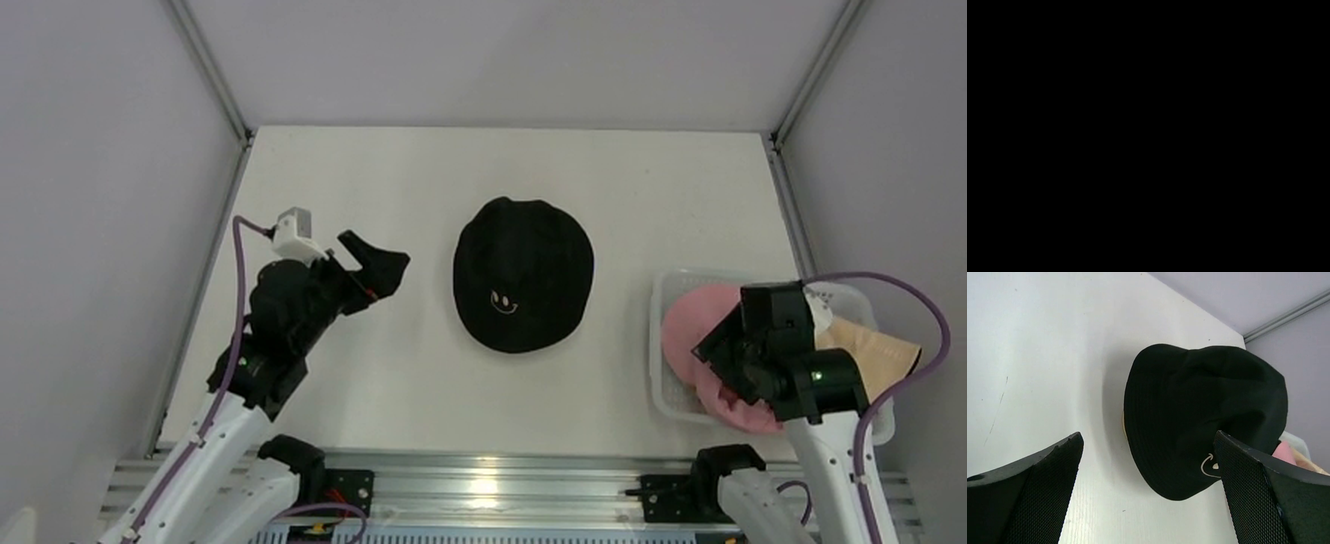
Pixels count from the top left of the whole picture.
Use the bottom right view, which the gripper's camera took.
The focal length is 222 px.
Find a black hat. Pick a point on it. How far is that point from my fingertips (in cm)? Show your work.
Where the fingertips would meet: at (1147, 436), depth ≈ 14.9 cm
Black hat: at (1205, 409), depth ≈ 27.1 cm
Forward = object depth − fingertip depth = 27.1 − 14.9 = 12.2 cm
Right of the fingertips ≈ 6.9 cm
Down from the fingertips ≈ -1.9 cm
Distance = √(forward² + right² + down²) = √(12.2² + 6.9² + (-1.9)²) = 14.1 cm
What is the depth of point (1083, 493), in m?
0.318
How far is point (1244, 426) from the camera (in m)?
0.255
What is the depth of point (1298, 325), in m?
0.823
